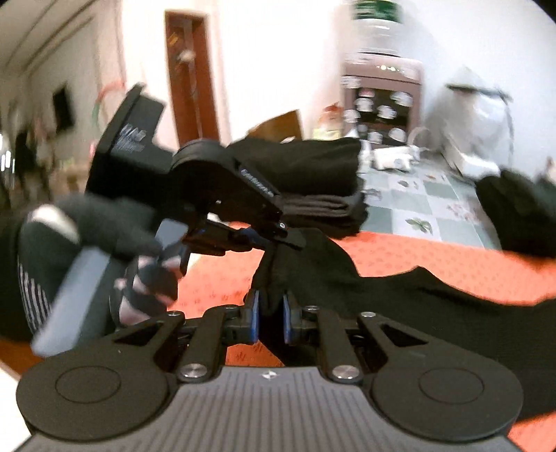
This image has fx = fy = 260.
1. How much distance separates the camera from the spot at (222, 24)?
[1] 132.7 cm
[2] 89.6 cm
2
2. Which of these two is further from the camera: the spot at (123, 34), the spot at (485, 221)?
[1] the spot at (123, 34)
[2] the spot at (485, 221)
1
3. does the camera sit more than 3 cm from the spot at (128, 371)
[1] Yes
[2] No
1
4. quick q: the spot at (193, 106) under 100 cm from the cam?
[1] Yes
[2] No
2
5. How distant is the spot at (331, 378) from the spot at (485, 221)?
[1] 90.1 cm
[2] 43.8 cm
[3] 30.6 cm
[4] 62.8 cm
4
